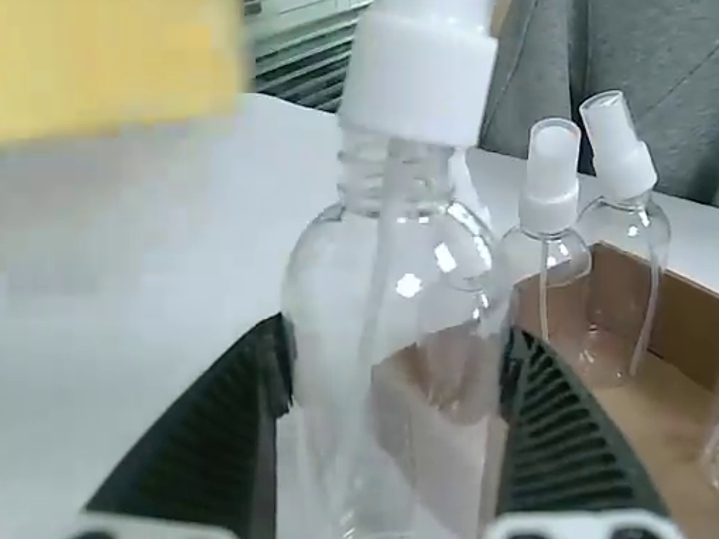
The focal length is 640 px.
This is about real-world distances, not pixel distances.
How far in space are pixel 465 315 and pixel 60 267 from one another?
0.411 m

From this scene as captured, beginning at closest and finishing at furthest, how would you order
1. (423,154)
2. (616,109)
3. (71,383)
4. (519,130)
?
(423,154) < (616,109) < (71,383) < (519,130)

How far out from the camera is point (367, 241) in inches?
4.06

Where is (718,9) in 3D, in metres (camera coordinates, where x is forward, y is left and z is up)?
(0.396, -0.233, 0.169)

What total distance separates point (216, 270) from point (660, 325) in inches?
10.97

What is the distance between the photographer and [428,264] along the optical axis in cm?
10.4

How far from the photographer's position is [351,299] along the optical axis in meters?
0.108

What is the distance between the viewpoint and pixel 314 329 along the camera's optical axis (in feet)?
0.373

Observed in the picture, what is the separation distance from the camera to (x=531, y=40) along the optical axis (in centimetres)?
49.9

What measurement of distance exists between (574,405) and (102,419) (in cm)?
29.2

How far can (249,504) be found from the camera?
92 millimetres

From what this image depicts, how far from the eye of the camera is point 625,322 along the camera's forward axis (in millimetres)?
306

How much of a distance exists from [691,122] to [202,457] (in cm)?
45.6

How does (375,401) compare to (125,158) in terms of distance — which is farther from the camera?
(125,158)

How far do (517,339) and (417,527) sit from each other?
41 millimetres

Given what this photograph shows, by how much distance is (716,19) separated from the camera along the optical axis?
0.398 metres

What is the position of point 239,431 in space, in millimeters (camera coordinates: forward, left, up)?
(103, 19, -25)

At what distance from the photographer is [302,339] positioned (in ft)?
0.382

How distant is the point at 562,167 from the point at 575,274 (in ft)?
0.206

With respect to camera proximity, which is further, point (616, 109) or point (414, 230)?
point (616, 109)

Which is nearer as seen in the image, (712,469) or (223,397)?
(223,397)

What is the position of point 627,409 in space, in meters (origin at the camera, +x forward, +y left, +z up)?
(0.311, -0.133, -0.070)

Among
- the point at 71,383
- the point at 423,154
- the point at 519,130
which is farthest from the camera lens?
the point at 519,130
